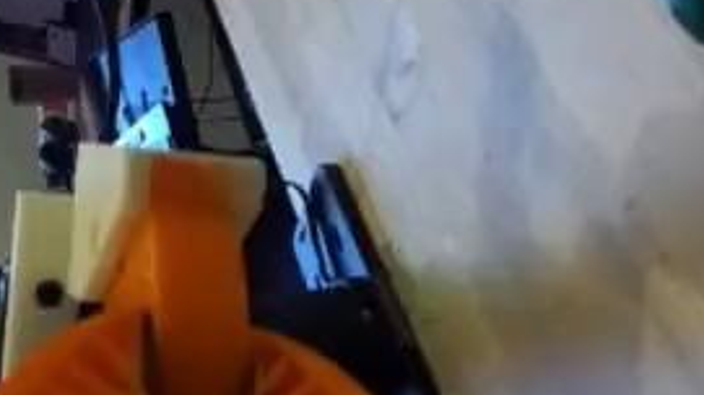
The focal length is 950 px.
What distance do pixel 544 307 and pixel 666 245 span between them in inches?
2.56

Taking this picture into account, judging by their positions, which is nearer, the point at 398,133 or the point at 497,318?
the point at 497,318

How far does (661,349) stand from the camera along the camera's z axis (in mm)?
300

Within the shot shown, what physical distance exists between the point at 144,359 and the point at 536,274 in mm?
218

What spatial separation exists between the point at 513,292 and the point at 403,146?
0.103m

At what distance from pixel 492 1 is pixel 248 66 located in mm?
306

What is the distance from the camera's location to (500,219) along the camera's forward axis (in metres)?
0.377

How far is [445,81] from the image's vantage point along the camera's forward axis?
409 millimetres

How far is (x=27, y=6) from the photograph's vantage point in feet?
6.200

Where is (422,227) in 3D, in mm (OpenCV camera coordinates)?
(30, 14, 436)

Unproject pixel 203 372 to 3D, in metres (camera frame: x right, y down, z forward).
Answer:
(-0.026, 0.031, 0.166)

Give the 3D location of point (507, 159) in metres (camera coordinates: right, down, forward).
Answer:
(0.056, -0.013, 0.370)

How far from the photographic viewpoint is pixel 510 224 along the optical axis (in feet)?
1.220

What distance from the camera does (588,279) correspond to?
0.331 m

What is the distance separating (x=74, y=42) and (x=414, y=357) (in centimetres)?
167.0

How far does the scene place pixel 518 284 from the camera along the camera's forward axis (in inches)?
14.49

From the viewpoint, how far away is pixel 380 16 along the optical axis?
0.463m

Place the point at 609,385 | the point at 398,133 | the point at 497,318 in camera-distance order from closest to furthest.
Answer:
the point at 609,385, the point at 497,318, the point at 398,133

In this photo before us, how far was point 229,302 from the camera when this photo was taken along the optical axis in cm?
17.1

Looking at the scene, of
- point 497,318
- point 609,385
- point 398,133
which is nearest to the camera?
point 609,385

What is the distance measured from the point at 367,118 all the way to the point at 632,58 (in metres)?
0.190
